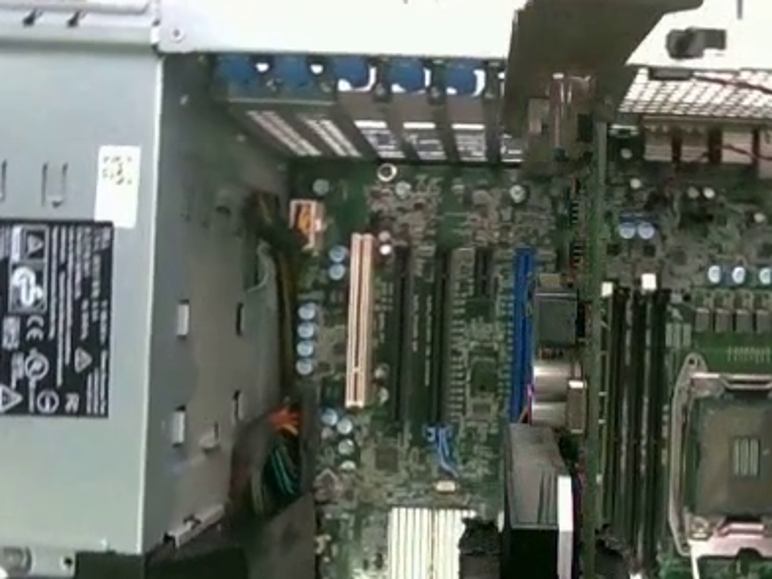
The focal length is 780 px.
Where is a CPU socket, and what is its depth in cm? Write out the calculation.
Location: (747, 471)
Opposite edges: (746, 375), (746, 550)
Size in pixels = 550 - 375 = 175 px
True size: about 8.7 cm
Depth = focal length * true size / size in pixels = 780 * 8.7 / 175 = 38.8 cm
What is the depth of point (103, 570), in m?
0.248
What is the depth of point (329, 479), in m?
0.392
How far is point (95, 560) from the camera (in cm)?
24.8
